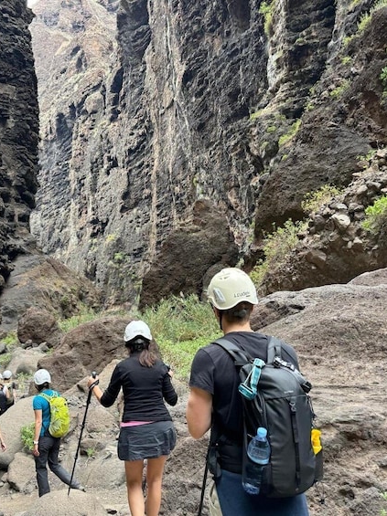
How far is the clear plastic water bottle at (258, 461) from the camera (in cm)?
183.9
